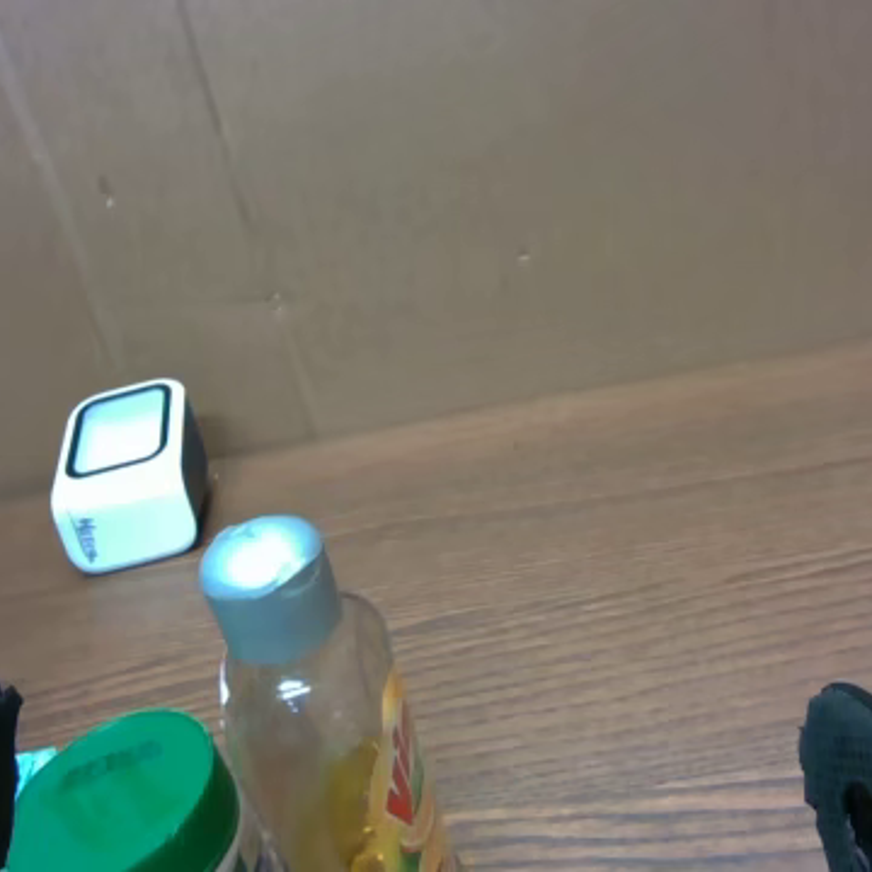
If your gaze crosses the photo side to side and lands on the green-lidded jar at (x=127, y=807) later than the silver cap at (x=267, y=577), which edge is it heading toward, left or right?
left

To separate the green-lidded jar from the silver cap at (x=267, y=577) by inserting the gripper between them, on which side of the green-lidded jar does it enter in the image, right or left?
right

